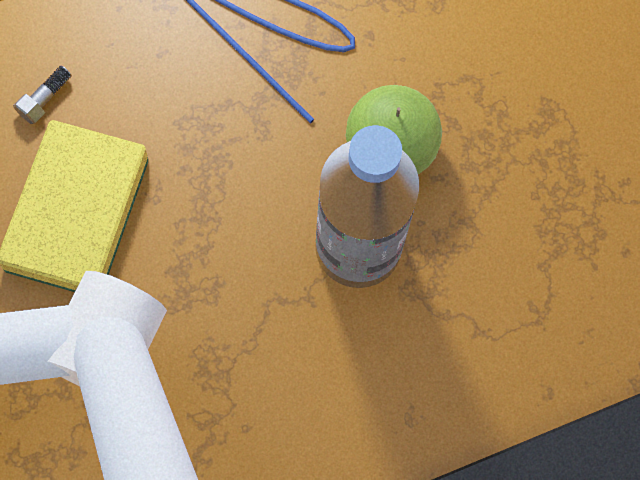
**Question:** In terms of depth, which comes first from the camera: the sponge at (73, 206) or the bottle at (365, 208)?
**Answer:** the bottle

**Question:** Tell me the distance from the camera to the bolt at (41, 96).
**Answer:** 896 mm

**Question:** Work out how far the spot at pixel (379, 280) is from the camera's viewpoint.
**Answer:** 867 mm

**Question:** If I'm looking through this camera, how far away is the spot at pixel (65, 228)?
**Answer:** 854 mm

